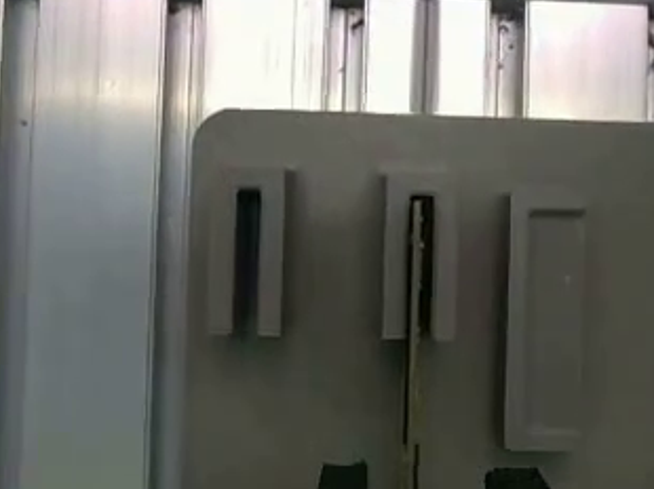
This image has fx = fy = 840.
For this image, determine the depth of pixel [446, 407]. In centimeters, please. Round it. about 20 cm
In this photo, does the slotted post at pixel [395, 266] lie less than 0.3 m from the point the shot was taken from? yes
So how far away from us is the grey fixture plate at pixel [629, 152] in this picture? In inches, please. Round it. about 8 in
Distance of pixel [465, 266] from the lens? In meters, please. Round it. about 0.19 m
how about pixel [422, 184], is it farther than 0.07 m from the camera yes
